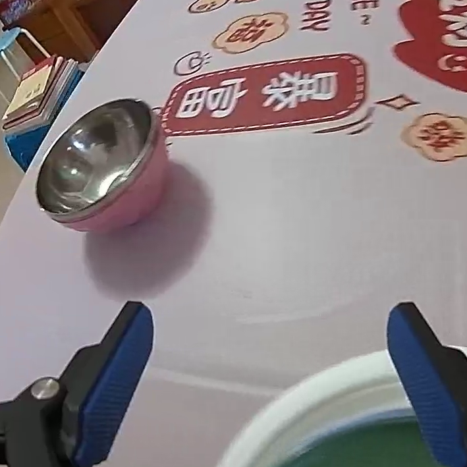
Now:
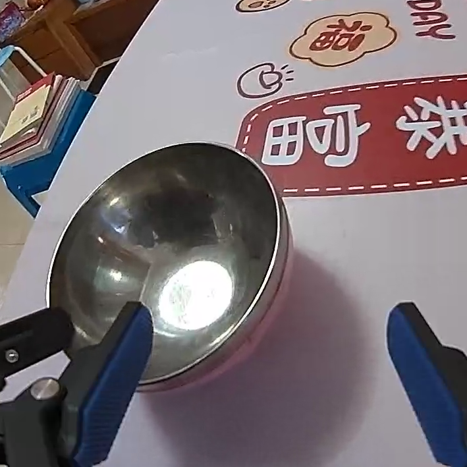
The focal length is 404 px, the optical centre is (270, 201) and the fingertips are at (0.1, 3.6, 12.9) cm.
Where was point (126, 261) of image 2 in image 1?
[82, 163]
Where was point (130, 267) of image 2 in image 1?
[83, 168]
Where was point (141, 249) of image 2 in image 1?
[90, 158]
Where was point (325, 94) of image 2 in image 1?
[225, 72]
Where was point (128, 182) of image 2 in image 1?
[85, 121]
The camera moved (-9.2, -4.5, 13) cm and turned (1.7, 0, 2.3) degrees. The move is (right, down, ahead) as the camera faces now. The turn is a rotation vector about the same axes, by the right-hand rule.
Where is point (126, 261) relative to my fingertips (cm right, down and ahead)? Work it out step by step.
In image 1: (82, 163)
Lens distortion: too large to triangulate
Depth: about 19.4 cm
Right of the camera: about -7.3 cm
Down from the camera: about 3.0 cm
Offset = (right, down, depth) - fingertips = (-7.3, 3.0, 19.4) - (0.1, 3.6, 12.9) = (-7.4, -0.6, 6.5) cm
Between the fingers? no
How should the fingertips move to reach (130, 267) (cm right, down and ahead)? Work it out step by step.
In image 1: (83, 168)
Lens distortion: too large to triangulate
Depth: about 19.4 cm
Right of the camera: about -7.1 cm
Down from the camera: about 3.3 cm
Offset = (right, down, depth) - fingertips = (-7.1, 3.3, 19.4) - (0.1, 3.6, 12.9) = (-7.2, -0.3, 6.5) cm
Between the fingers? no
